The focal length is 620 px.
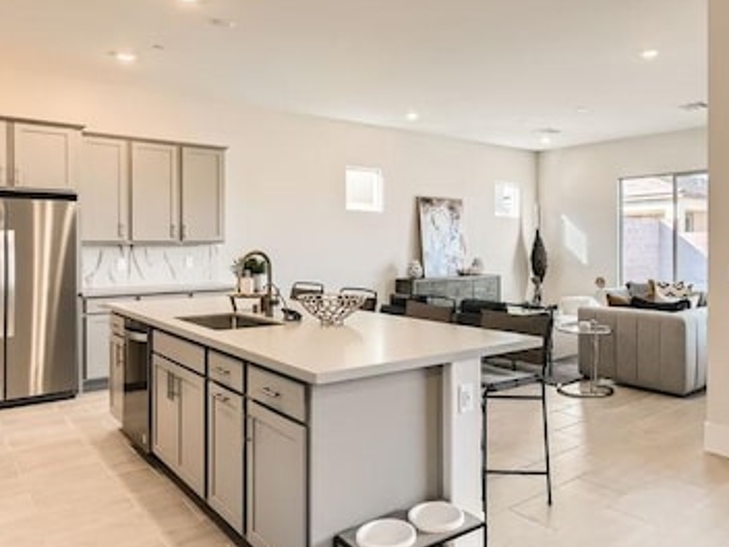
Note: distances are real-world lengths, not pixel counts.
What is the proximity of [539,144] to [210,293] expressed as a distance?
576 centimetres

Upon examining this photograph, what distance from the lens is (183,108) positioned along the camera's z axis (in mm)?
6582

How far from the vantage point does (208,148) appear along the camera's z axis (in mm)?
6417

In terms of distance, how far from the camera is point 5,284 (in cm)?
526

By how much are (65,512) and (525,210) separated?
27.1 ft

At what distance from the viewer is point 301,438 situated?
2.22 meters

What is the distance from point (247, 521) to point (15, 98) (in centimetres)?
475

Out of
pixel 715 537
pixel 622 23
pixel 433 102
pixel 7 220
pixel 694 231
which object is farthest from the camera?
pixel 694 231

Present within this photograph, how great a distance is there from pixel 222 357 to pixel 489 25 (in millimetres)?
3102

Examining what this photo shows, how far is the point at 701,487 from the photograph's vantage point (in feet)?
10.5

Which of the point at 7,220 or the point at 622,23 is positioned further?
the point at 7,220

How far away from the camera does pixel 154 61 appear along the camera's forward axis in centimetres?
546

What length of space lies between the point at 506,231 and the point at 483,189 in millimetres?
855

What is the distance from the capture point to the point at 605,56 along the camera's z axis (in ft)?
16.3

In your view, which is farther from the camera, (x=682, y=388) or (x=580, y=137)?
(x=580, y=137)

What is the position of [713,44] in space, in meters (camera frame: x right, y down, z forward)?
(2.18, -1.43, 3.56)

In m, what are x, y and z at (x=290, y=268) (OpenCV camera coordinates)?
(-0.84, -0.08, 7.45)

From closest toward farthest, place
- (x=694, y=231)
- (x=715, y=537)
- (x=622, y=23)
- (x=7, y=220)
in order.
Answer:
(x=715, y=537) → (x=622, y=23) → (x=7, y=220) → (x=694, y=231)

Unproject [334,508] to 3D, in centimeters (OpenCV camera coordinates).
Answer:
(-9, 83, 225)

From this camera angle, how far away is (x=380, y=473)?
2.35m

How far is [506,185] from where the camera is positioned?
32.2 feet

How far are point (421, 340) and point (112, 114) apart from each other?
15.6 ft

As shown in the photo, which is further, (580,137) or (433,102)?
(580,137)
